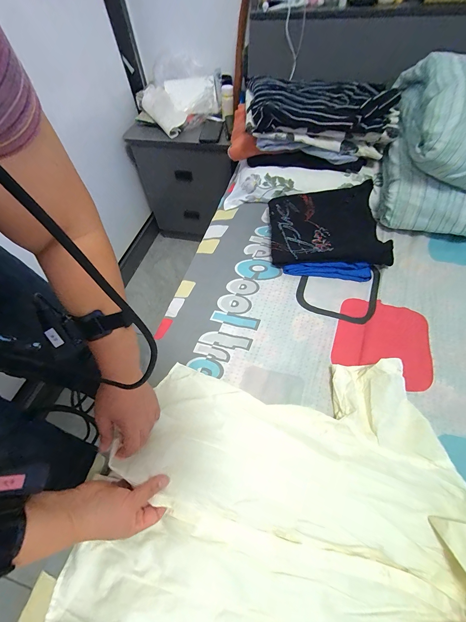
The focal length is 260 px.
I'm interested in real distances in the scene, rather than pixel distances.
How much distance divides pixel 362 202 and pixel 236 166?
1.719 feet

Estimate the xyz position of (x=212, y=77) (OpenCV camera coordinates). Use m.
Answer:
(-0.083, -0.948, 1.059)

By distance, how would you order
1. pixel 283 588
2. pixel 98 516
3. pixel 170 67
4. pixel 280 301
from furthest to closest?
pixel 170 67, pixel 280 301, pixel 283 588, pixel 98 516

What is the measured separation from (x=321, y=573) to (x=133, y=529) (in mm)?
264

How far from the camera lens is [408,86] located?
719 mm

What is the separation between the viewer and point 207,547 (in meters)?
0.368

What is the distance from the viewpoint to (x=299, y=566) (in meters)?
0.361

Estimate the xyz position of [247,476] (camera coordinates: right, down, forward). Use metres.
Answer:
(0.022, 0.254, 0.400)

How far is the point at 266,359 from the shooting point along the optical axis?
1.739 feet

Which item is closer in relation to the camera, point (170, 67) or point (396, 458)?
point (396, 458)

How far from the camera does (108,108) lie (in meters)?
1.103

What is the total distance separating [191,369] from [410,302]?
0.518 meters

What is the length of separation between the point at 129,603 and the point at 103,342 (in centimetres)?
34.5

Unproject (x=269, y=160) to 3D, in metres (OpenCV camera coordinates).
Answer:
(0.114, -0.464, 0.801)

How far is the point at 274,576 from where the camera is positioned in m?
0.351

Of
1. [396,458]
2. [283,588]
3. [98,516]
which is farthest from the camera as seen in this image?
[396,458]

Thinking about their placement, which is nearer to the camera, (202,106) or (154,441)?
(154,441)

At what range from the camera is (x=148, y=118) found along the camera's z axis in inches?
44.35

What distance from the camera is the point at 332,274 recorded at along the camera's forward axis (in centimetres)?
64.6

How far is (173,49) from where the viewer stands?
1173mm

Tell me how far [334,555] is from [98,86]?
1.598m

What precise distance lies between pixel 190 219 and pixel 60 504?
4.249 ft

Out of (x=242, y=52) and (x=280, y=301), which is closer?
(x=280, y=301)
